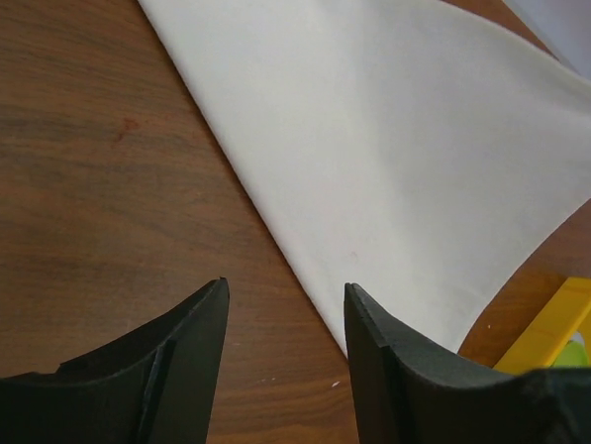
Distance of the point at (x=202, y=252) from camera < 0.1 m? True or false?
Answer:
False
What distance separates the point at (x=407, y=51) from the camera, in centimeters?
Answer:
About 38.3 cm.
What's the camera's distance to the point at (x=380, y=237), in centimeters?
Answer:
38.1 cm.
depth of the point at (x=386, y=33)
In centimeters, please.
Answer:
I'd estimate 36.8 cm.
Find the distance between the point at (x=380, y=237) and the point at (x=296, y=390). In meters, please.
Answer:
Best guess: 0.164 m.
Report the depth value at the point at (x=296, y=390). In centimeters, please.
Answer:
The depth is 34.0 cm.
